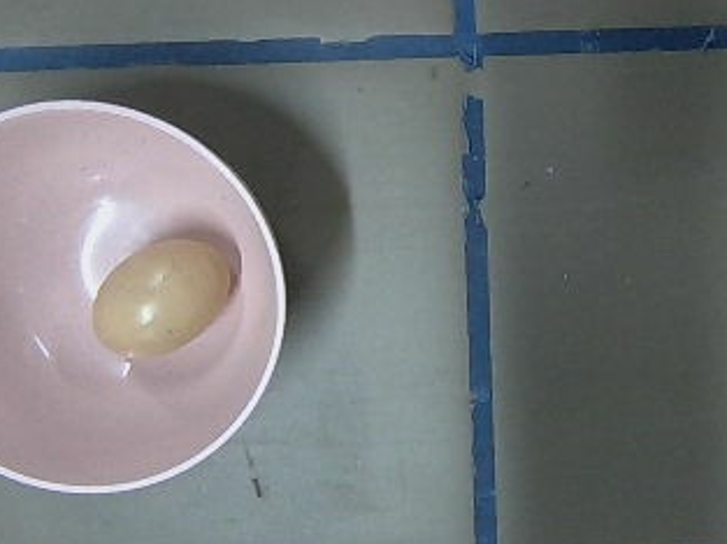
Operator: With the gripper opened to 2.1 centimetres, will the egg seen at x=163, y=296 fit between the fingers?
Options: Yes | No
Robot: No
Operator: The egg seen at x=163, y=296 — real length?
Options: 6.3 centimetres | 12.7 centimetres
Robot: 6.3 centimetres
